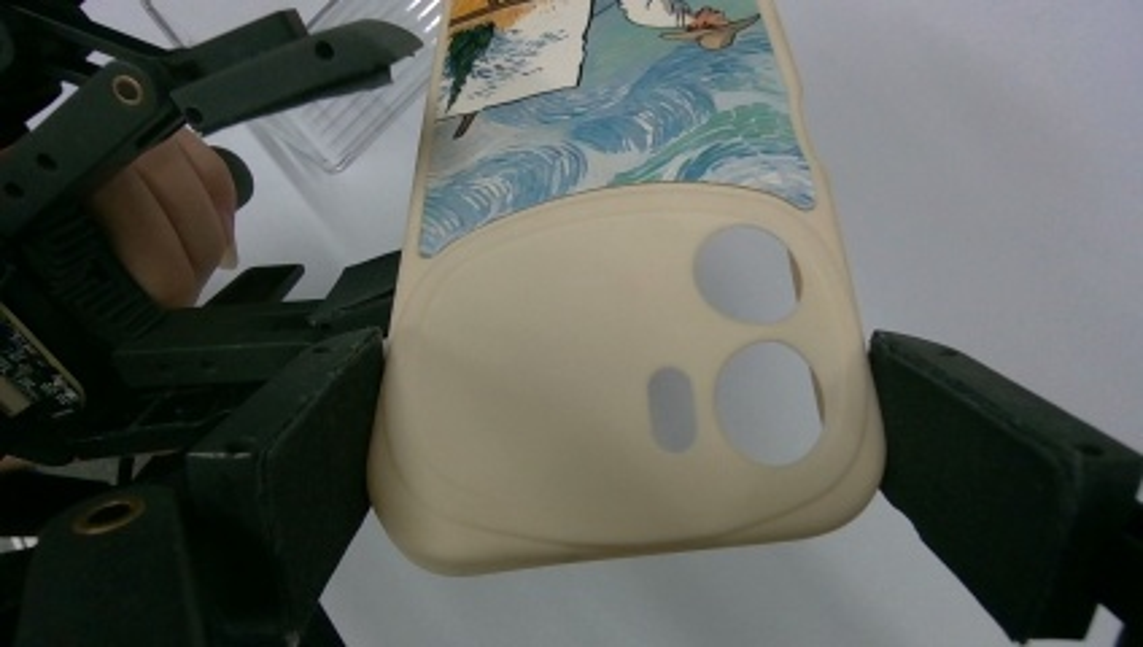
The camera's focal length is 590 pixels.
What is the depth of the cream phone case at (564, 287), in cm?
8.9
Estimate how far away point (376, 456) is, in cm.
8.3
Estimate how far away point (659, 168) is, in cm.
9.3
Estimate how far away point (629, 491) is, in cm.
7.9
